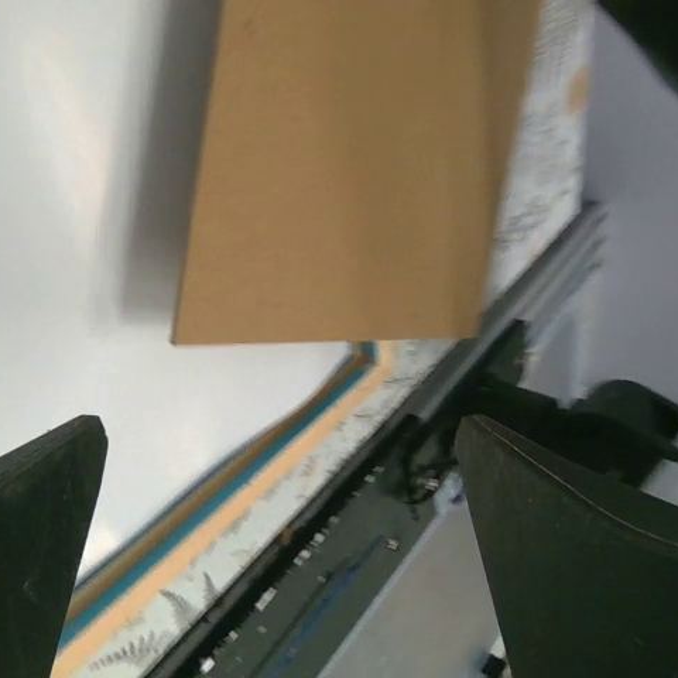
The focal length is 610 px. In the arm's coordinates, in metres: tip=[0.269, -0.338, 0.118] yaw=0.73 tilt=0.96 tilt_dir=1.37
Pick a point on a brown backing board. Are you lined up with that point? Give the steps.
Brown backing board: at (370, 88)
Going straight down, the gripper lands at: (58, 326)
Error right in the picture ≈ 0.153 m
Error up in the picture ≈ 0.083 m
Picture right, in the arm's axes = (cos(yaw), sin(yaw)) = (cos(0.73), sin(0.73)) = (0.745, 0.667)
Picture up, in the arm's axes = (-sin(yaw), cos(yaw)) = (-0.667, 0.745)
Move = error right × picture right + error up × picture up = 0.153 × (0.745, 0.667) + 0.083 × (-0.667, 0.745) = (0.059, 0.164) m
Goal = tip + move = (0.269, -0.338) + (0.059, 0.164) = (0.328, -0.174) m
Length of the move = √(0.059² + 0.164²) = 0.174 m
Lined up (within 0.02 m)? 0.174 ≥ 0.02, so no
